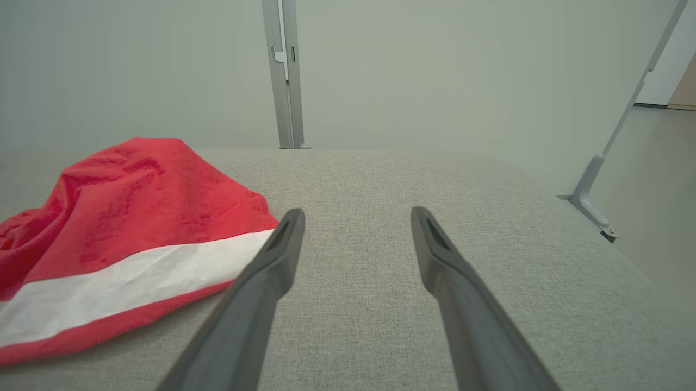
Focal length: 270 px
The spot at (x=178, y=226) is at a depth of 21.1cm.
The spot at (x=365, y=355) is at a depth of 18.2cm.
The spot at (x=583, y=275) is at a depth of 24.9cm.
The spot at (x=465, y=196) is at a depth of 35.1cm.
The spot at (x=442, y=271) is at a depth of 8.2cm.
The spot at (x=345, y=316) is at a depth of 20.4cm.
